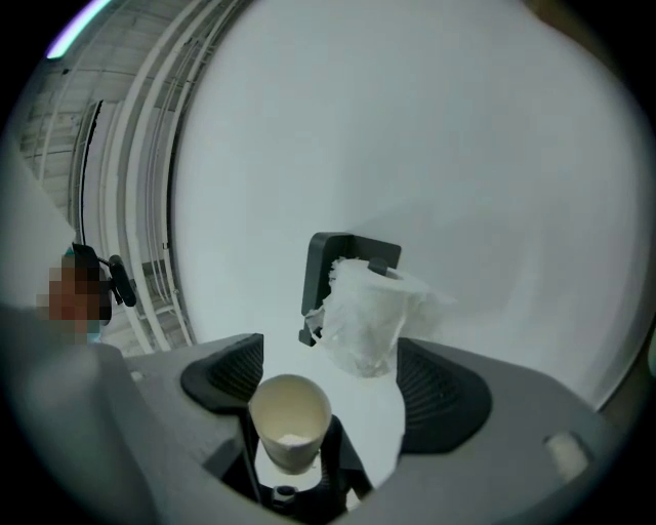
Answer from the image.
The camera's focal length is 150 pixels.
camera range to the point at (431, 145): 18 cm
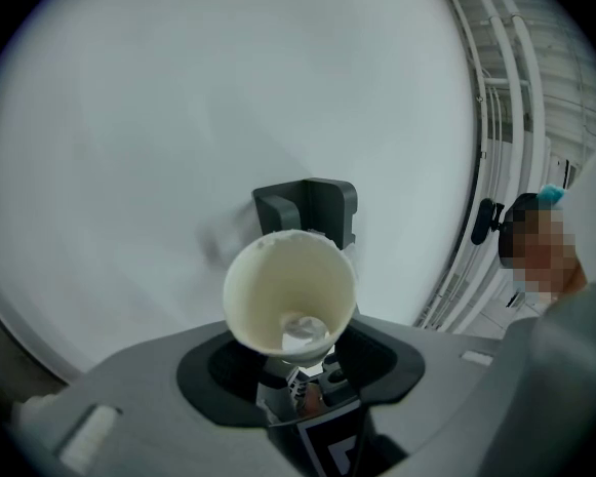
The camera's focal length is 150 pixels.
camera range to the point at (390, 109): 26 cm
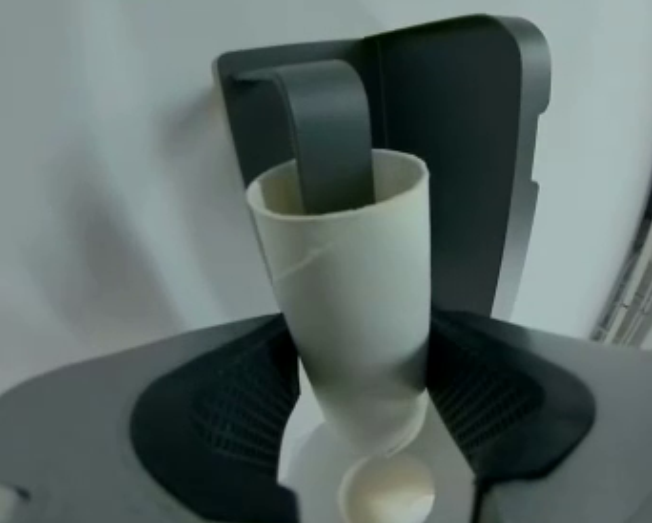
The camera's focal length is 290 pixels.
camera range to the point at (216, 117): 13 cm
